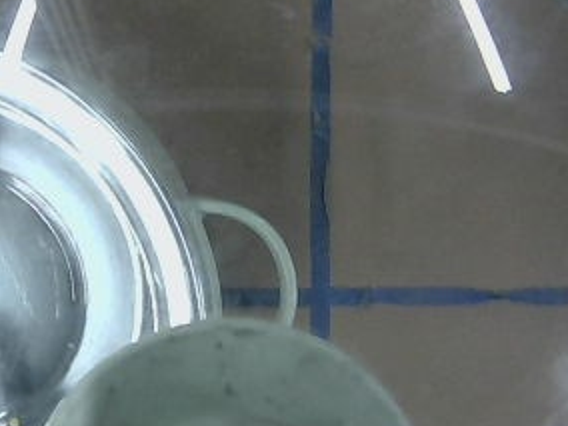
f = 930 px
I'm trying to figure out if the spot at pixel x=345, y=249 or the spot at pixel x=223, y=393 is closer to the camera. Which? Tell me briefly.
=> Going with the spot at pixel x=223, y=393.
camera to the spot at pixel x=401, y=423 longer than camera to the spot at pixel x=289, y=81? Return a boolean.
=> false
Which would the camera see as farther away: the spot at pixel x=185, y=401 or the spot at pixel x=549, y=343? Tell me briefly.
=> Looks like the spot at pixel x=549, y=343.
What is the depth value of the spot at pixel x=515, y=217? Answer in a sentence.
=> I'd say 0.495 m.
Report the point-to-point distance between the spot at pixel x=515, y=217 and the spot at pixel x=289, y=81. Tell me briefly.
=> roughly 0.135 m
